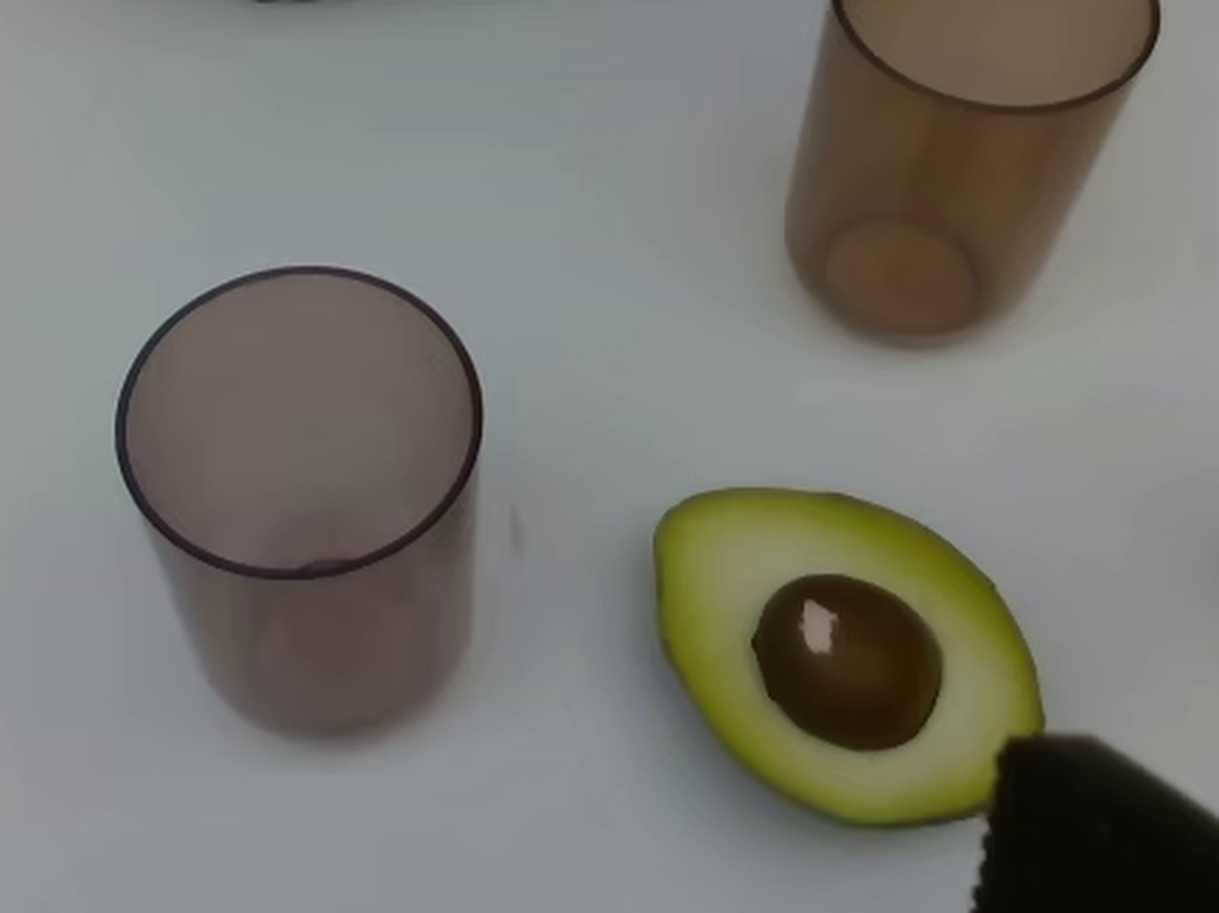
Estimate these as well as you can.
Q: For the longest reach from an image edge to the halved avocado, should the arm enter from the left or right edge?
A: Left.
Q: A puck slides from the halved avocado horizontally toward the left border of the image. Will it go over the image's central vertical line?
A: Yes.
